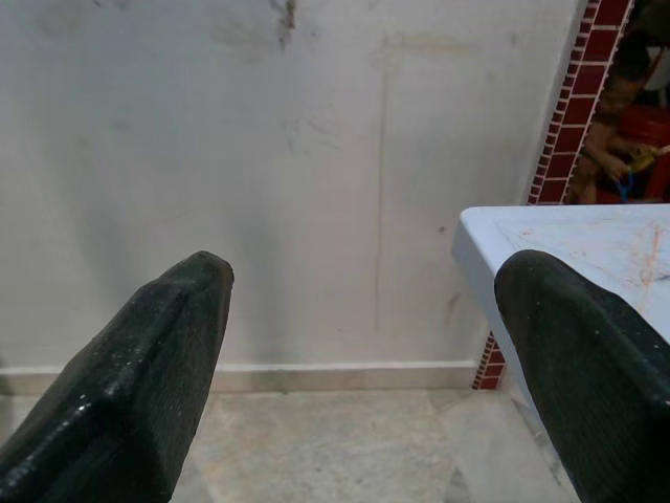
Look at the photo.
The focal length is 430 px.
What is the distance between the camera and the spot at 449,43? 69.4 centimetres
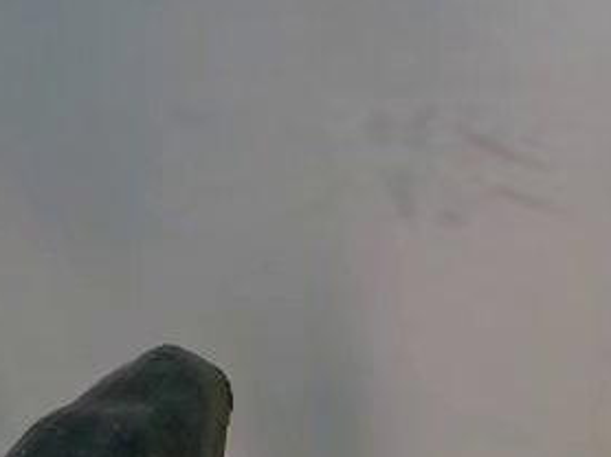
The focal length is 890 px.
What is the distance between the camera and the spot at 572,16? 47.4 centimetres
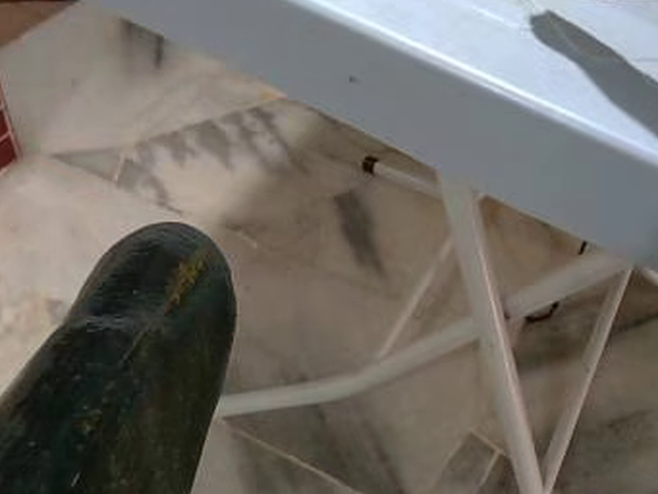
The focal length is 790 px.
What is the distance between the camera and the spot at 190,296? 8.9 centimetres
